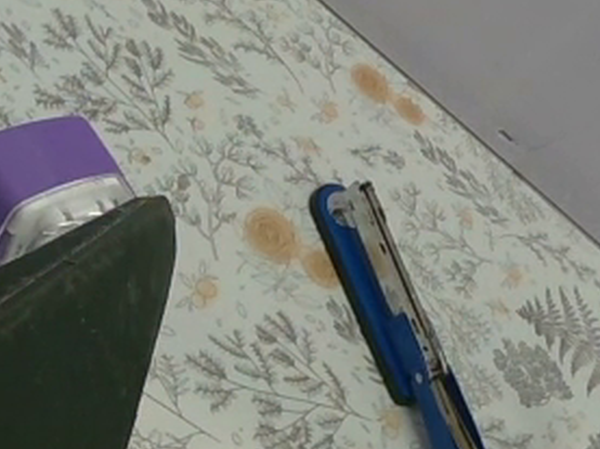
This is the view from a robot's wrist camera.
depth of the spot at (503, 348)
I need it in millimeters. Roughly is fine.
617
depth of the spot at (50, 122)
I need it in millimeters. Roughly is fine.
263
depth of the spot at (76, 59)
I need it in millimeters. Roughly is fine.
550
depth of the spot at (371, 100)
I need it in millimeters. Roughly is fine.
688
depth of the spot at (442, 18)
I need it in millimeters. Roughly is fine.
716
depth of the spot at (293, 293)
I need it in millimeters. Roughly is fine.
544
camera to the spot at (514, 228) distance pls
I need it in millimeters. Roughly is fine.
702
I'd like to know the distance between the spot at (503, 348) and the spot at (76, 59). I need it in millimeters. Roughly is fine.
352
